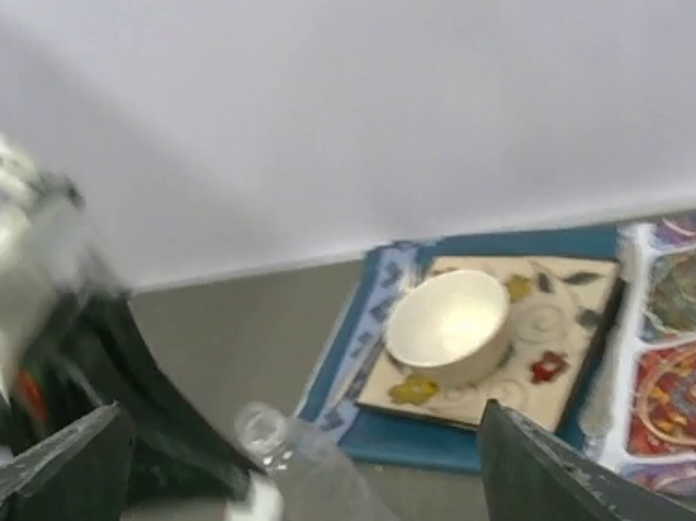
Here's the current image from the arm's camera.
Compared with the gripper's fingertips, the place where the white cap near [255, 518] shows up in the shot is lower.
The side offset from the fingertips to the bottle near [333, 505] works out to 1.2 centimetres to the right.
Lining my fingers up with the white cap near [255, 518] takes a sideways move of 2.7 centimetres to the left.
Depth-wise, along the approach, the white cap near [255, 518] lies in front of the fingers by 6.7 centimetres.
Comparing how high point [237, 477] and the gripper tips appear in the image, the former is lower.
